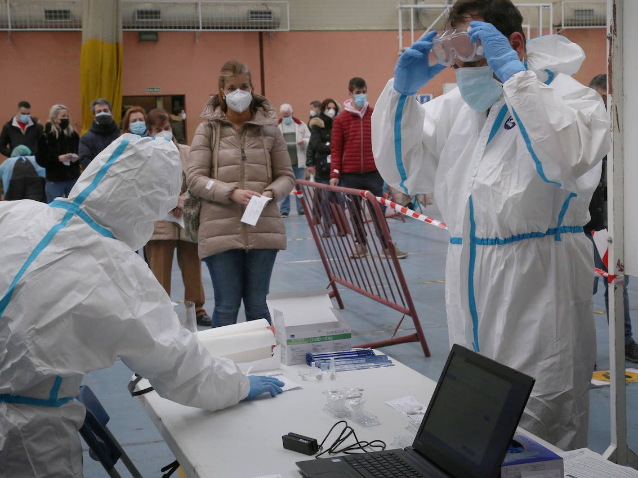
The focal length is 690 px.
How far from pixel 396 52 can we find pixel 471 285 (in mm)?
14824

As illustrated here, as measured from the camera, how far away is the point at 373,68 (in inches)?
636

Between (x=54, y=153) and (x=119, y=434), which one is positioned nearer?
(x=119, y=434)

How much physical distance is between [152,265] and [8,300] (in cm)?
337

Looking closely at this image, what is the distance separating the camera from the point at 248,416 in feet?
5.90

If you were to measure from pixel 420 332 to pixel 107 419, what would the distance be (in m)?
2.66

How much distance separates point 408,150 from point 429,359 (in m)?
2.23

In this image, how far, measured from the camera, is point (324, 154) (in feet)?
29.4

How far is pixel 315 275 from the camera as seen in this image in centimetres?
668

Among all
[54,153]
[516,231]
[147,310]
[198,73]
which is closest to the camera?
[147,310]

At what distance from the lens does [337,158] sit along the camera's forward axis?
7.18 m

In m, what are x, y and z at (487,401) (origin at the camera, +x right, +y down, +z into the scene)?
(0.33, 0.31, 1.33)

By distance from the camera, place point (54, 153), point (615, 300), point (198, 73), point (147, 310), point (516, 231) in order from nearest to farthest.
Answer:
point (147, 310) → point (516, 231) → point (615, 300) → point (54, 153) → point (198, 73)

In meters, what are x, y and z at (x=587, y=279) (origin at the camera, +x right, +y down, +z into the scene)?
(0.81, 0.12, 2.07)

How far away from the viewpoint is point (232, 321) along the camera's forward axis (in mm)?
3578

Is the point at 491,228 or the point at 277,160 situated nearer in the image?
the point at 491,228

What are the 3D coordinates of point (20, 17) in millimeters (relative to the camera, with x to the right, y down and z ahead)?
(-6215, -4614, 14251)

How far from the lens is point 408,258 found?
7.46 meters

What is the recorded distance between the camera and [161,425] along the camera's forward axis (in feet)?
5.87

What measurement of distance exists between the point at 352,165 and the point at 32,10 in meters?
10.4

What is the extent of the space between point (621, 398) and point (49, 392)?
1887 mm

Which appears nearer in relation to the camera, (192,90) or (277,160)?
(277,160)

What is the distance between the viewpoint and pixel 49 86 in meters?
14.9
